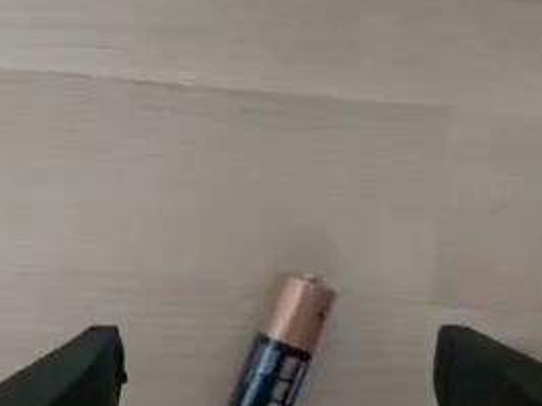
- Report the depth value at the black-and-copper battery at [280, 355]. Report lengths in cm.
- About 15.6cm.
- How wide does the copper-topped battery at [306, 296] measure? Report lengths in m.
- I'd say 0.012m.
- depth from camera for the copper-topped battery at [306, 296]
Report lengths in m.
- Around 0.160m.
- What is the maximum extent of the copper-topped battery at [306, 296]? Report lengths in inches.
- around 0.7in
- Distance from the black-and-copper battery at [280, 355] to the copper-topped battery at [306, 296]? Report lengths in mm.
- roughly 16mm
